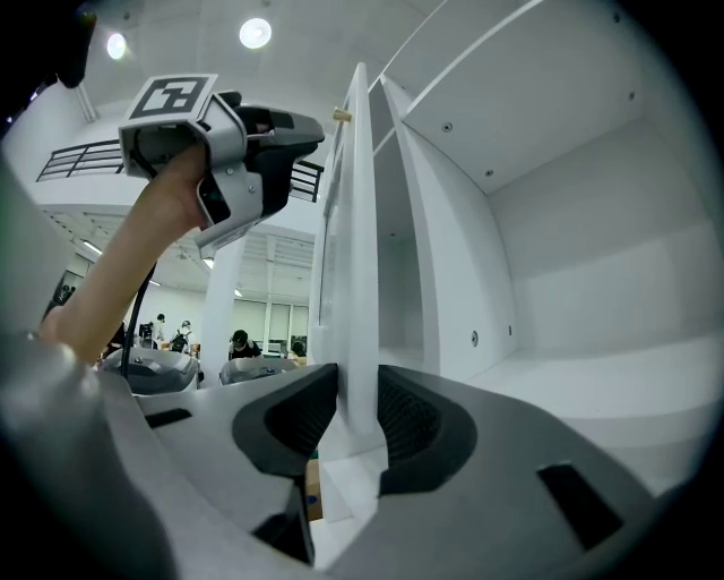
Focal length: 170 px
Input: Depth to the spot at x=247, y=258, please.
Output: The spot at x=247, y=258 sits about 268.2 cm away.
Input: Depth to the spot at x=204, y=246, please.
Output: The spot at x=204, y=246 sits about 9.1 cm away.
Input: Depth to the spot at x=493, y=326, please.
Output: The spot at x=493, y=326 sits about 16.5 cm away.
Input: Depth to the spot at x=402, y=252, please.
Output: The spot at x=402, y=252 sits about 48.9 cm away.
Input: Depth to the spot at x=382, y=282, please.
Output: The spot at x=382, y=282 sits about 45.2 cm away.
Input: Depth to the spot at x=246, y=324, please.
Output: The spot at x=246, y=324 sits about 483.0 cm away.
